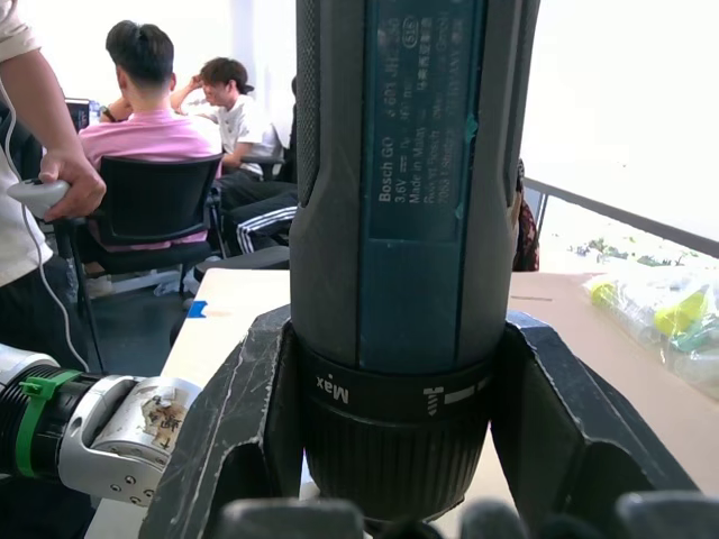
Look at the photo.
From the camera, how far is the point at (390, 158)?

around 60 mm

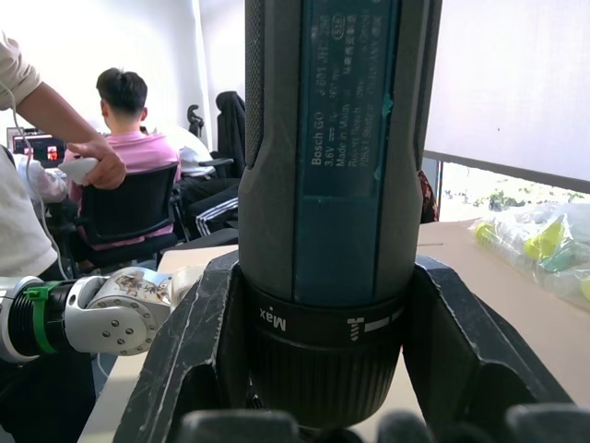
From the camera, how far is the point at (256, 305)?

around 74 mm

